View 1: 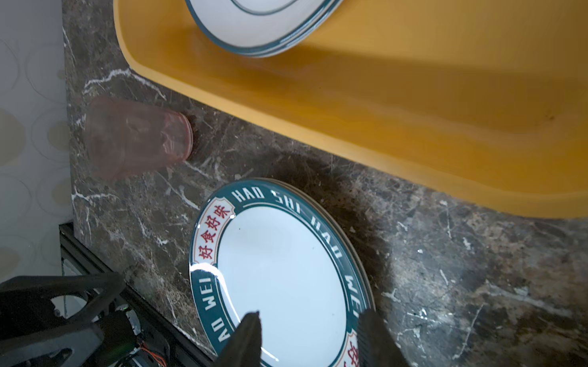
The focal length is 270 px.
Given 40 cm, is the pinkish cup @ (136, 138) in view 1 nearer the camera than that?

Yes

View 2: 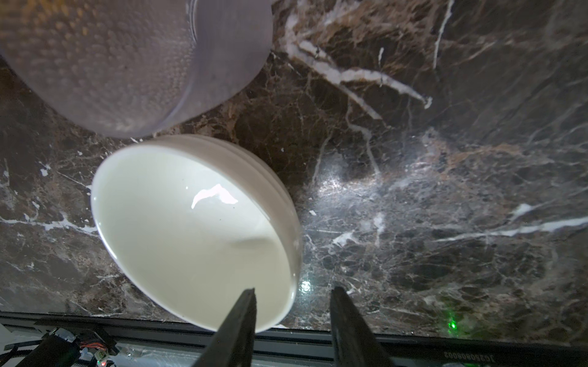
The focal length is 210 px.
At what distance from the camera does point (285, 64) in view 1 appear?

~21.9 cm

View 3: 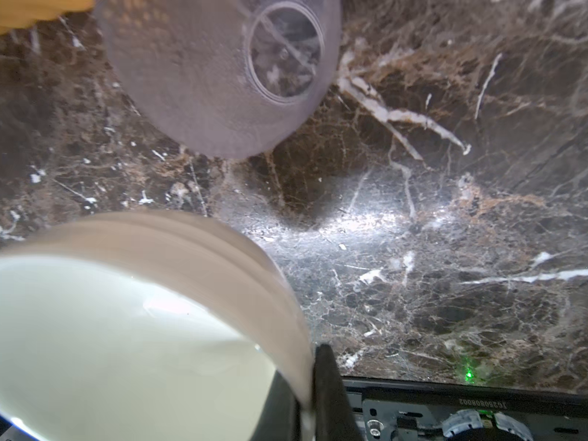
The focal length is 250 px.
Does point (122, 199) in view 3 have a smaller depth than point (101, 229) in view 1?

Yes

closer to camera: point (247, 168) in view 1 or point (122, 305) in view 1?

Point (247, 168) in view 1

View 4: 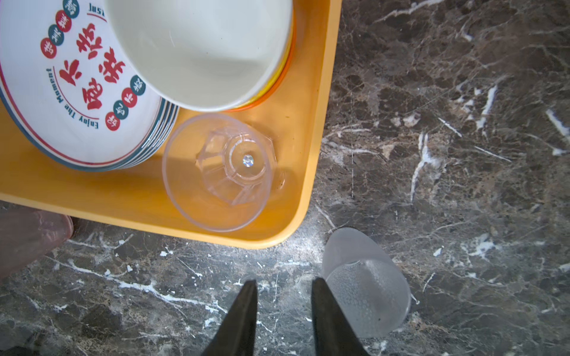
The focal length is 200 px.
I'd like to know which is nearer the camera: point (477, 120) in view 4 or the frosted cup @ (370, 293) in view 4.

The frosted cup @ (370, 293) in view 4

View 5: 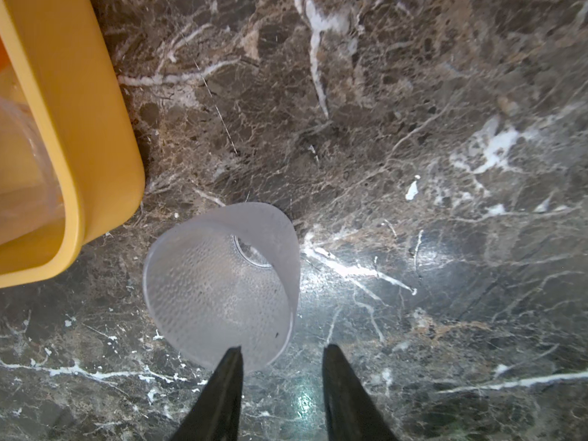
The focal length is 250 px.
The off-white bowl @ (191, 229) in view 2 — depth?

~15.4 cm

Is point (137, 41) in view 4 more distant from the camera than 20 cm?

No

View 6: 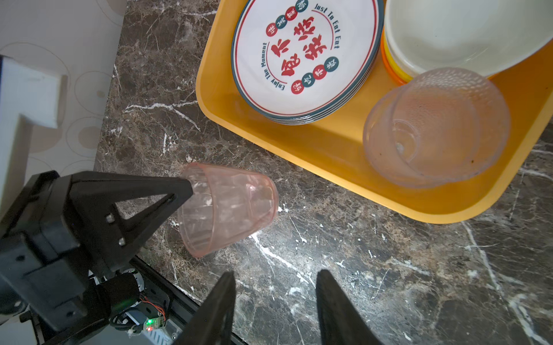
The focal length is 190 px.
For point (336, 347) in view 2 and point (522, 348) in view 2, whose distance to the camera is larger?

Point (522, 348) in view 2

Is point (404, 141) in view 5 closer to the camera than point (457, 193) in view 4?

Yes

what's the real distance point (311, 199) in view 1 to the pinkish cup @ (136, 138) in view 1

~17.7 cm

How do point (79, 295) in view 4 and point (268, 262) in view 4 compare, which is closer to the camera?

Point (268, 262) in view 4

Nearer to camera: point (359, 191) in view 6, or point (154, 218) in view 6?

Point (154, 218) in view 6

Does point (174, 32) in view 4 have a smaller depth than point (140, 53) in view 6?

Yes

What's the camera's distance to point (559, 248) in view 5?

~15.3 cm

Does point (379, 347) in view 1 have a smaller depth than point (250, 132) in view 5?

Yes

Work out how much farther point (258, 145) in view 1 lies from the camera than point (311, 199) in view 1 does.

~5.7 cm

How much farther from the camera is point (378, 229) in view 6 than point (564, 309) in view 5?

9.0 cm

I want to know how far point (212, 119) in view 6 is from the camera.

~26.4 cm

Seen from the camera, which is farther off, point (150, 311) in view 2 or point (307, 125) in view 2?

Point (150, 311) in view 2

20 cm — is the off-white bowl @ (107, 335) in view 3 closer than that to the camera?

Yes

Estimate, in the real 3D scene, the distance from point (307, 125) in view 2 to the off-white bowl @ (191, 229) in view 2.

~11.1 cm

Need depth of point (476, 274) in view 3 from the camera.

~16.0 cm

